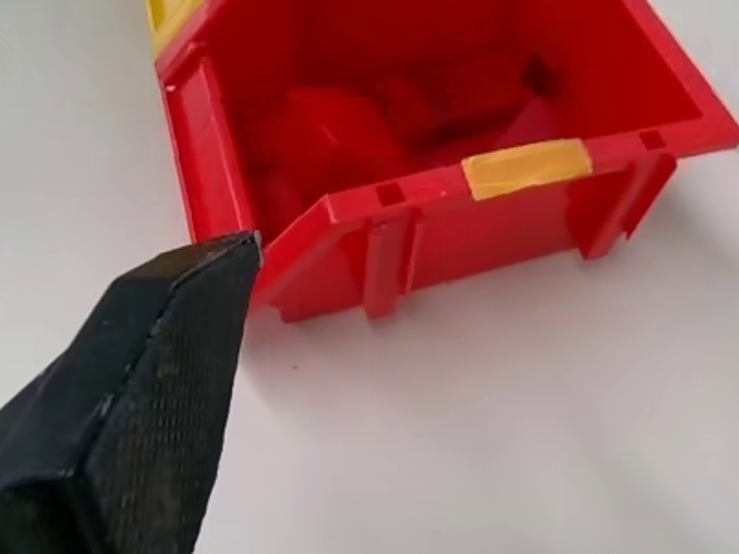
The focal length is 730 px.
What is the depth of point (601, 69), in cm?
28.5
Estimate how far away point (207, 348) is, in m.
0.081
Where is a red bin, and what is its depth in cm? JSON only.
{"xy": [415, 126], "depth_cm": 29.7}
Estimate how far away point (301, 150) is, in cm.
27.4
